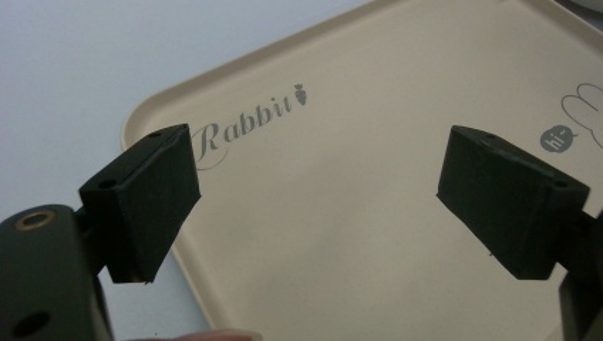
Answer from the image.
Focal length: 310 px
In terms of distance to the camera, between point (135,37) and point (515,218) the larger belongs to point (135,37).
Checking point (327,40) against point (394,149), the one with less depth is point (394,149).
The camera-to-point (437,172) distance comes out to 21.1 cm.
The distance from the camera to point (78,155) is 20.3 cm.
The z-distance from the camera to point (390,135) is 22.2 cm.
